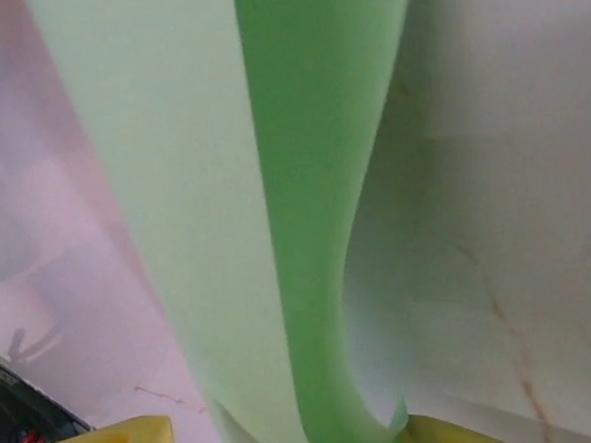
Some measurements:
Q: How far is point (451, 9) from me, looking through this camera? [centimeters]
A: Its depth is about 6.5 centimeters.
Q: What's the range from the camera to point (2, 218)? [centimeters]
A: Around 22.5 centimeters.
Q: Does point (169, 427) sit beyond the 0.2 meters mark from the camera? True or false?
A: false
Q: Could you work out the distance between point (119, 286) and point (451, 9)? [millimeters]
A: Roughly 140 millimeters.
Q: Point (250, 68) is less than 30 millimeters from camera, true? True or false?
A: false
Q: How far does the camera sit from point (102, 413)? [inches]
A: It's 11.1 inches away.
